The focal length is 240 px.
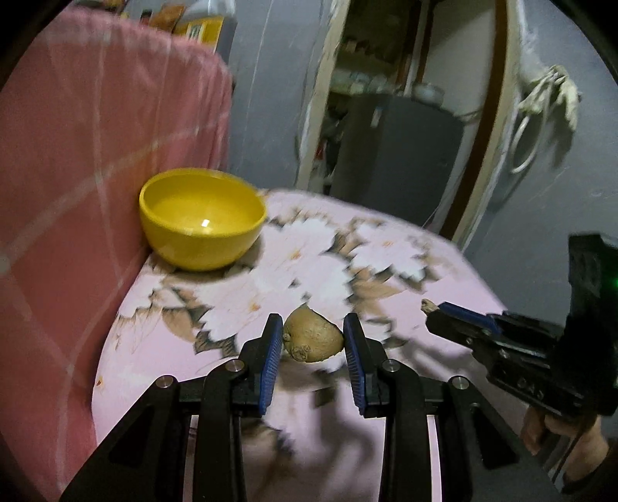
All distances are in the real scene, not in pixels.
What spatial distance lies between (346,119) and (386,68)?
2.637ft

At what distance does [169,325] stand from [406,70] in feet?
6.916

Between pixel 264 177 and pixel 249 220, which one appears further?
pixel 264 177

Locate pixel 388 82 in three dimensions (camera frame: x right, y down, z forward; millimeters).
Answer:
(641, -1461, 1462)

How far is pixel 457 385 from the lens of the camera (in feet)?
0.192

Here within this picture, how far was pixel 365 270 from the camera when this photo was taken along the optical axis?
26.4 centimetres

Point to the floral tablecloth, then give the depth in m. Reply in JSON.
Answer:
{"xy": [386, 246], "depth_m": 0.291}

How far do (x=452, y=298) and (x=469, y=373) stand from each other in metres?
0.102

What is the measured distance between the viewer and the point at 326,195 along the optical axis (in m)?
1.627

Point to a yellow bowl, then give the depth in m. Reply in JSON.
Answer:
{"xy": [203, 220], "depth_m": 0.270}

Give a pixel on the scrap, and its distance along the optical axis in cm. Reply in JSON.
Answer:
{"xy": [427, 305], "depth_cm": 17.2}

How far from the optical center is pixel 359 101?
108.9cm

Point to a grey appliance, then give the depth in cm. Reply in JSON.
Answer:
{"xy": [394, 155], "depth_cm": 96.7}

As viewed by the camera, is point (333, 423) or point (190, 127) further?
point (190, 127)

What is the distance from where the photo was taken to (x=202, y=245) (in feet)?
0.594

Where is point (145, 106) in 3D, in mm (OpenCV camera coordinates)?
(-149, -140, 141)

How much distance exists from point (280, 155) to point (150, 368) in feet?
1.956

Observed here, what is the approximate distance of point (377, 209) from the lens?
1141 millimetres

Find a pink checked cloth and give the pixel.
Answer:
[96,173]

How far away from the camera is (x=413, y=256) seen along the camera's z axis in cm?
28.5

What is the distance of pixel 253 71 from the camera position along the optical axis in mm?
445

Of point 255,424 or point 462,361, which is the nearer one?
point 255,424
